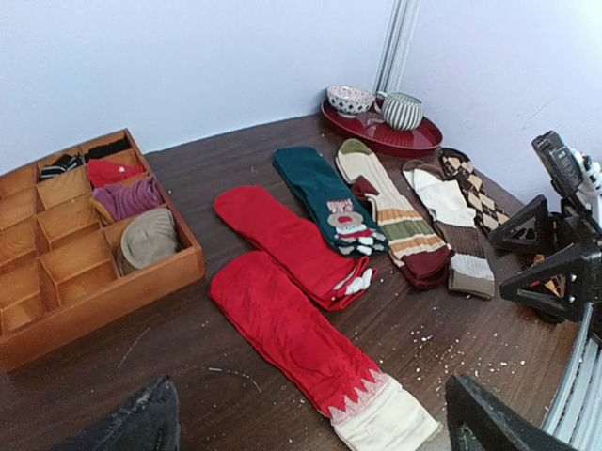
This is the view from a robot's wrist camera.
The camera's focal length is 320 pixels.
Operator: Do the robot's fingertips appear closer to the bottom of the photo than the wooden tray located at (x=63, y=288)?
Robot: yes
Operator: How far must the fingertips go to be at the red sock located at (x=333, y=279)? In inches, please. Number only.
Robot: 10.3
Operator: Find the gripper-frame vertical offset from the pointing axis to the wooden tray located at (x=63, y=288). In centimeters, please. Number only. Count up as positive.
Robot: -9.5
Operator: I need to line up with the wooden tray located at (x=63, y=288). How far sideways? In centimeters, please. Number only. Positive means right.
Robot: -29.4
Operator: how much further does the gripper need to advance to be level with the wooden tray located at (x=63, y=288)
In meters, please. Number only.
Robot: 0.171
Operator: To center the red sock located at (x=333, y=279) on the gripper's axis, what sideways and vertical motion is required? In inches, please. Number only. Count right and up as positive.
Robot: 0.9, -4.3
